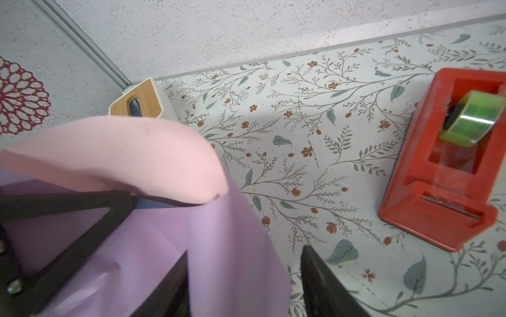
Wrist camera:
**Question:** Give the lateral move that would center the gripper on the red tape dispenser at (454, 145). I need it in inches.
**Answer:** right 7 in

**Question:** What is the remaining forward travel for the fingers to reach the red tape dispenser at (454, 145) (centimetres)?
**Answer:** about 9 cm

